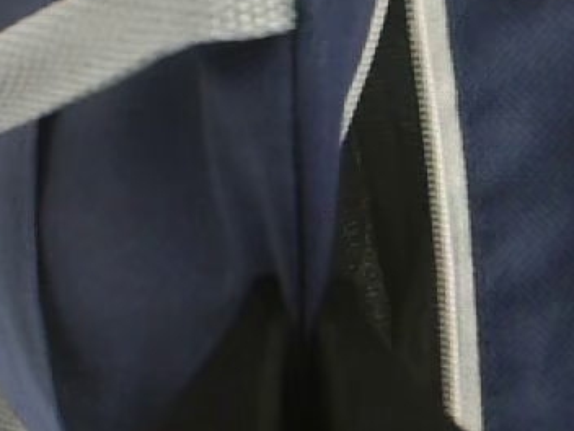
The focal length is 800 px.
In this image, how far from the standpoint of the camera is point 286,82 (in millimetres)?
103

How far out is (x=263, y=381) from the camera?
0.089m

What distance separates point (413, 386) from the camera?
8.9 cm

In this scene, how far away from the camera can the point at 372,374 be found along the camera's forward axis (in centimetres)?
9.1

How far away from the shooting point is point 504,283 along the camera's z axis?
125mm

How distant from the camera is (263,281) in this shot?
0.115m

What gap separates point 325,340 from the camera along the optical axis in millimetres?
99

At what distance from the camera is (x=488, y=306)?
125mm

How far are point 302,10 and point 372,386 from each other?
0.046 meters

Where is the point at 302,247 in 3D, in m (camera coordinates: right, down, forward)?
(0.002, 0.004, 0.107)

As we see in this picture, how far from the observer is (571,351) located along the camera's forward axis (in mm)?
129

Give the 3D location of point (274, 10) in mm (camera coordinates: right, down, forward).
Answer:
(-2, -26, 100)

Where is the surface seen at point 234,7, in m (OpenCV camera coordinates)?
(-0.007, -0.026, 0.100)
